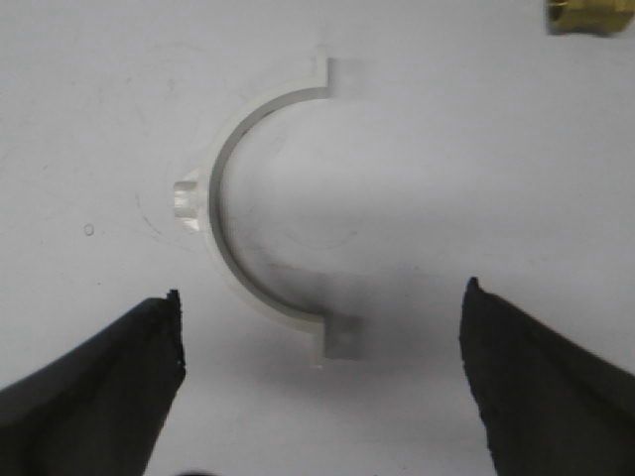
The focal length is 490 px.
Q1. what depth is point x=183, y=151 at
No need to be exact.
A1. 248 mm.

Q2. Need the farther of point x=404, y=413 and point x=85, y=381 from the camera.
A2. Point x=404, y=413.

Q3. distance between point x=287, y=36 and point x=404, y=413? No need to be exact.
A3. 200 mm.

